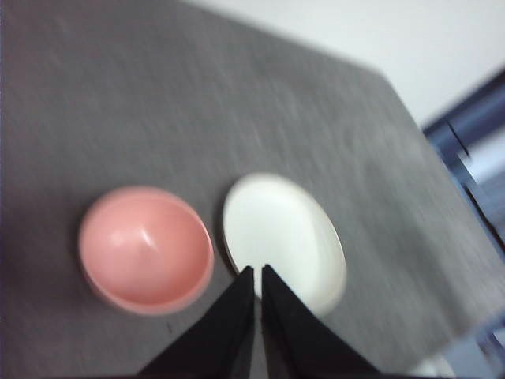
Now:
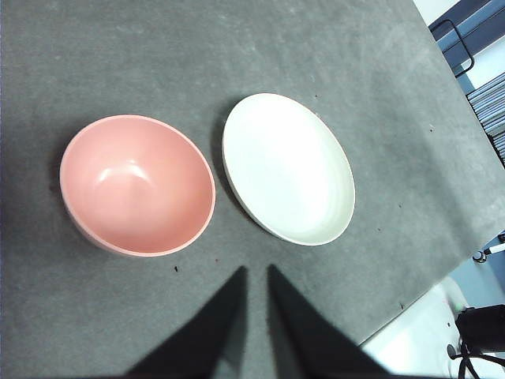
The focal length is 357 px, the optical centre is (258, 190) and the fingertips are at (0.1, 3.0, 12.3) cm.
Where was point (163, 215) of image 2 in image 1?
[164, 276]
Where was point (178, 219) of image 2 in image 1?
[177, 281]
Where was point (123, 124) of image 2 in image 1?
[139, 199]
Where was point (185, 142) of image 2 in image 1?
[190, 215]
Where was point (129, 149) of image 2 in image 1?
[141, 220]
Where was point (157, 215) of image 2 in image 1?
[159, 276]
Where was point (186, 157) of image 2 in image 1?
[189, 228]
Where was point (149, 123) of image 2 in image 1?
[161, 198]
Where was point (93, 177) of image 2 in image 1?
[108, 242]
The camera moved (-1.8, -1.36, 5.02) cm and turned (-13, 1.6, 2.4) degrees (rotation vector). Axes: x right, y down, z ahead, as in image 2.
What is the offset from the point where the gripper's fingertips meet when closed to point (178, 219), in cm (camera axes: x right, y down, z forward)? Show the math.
Match in image 1: (177, 281)
Lens distortion: small
Corrected for the turn = (177, 281) rotated by (13, -1.6, -2.4) degrees = (171, 202)
Shift in y = 202 − 219 = -17 px
Pixels from centre = 202 − 190 = 12 px
Depth = (focal length × move down − pixels from centre × move ahead) ÷ shift = (357 × (-1.36) − 12 × 5.02) ÷ (-17) = (-485.52 − 60.24) ÷ (-17) = -545.76 ÷ (-17) = 32.1 cm
Right of the camera = (x − centre x) × depth ÷ focal length = (178 − 258) × 32.1 ÷ 357 = -7.2 cm
Down from the camera = (y − centre y) × depth ÷ focal length = (219 − 190) × 32.1 ÷ 357 = 2.6 cm
From the fingertips = (right, down, depth) − fingertips = (-7.2, 2.6, 32.1) − (0.1, 3.0, 12.3) = (-7.3, -0.4, 19.8) cm
Between the fingers? no
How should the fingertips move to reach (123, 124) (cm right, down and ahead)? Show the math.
Match in image 1: (139, 199)
Lens distortion: small
Corrected for the turn = (139, 199) rotated by (13, -1.6, -2.4) degrees = (124, 122)
Shift in y = 122 − 124 = -2 px, too small to triangulate
Estimated depth ≈ 30.5 cm
Right of the camera = (x − centre x) × depth ÷ focal length = (123 − 258) × 30.5 ÷ 357 = -11.5 cm
Down from the camera = (y − centre y) × depth ÷ focal length = (124 − 190) × 30.5 ÷ 357 = -5.6 cm
From the fingertips = (right, down, depth) − fingertips = (-11.5, -5.6, 30.5) − (0.1, 3.0, 12.3) = (-11.6, -8.6, 18.2) cm
Between the fingers? no
